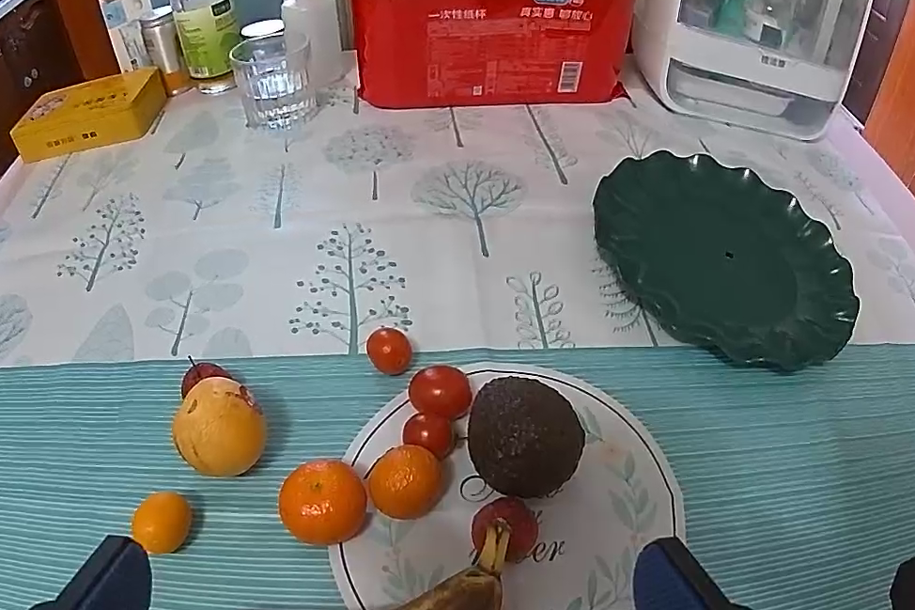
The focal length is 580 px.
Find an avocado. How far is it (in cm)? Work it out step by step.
Position in the image: (527, 439)
Endpoints: (514, 495), (537, 380)
Span in the image = sqrt((537 - 514)^2 + (495 - 380)^2) = 117 px
True span: about 6.2 cm
Distance from the camera = focal length * true span / span in the image = 580 * 6.2 / 117 = 30.7 cm
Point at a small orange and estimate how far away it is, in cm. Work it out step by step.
Position in the image: (323, 503)
Endpoints: (278, 502), (366, 502)
Span in the image = 366 - 278 = 88 px
True span: about 4.6 cm
Distance from the camera = focal length * true span / span in the image = 580 * 4.6 / 88 = 30.3 cm
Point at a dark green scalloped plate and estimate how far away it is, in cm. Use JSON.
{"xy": [720, 252], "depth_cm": 40.6}
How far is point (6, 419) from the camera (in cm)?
36.4
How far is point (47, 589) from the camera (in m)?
0.292
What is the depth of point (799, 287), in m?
0.378
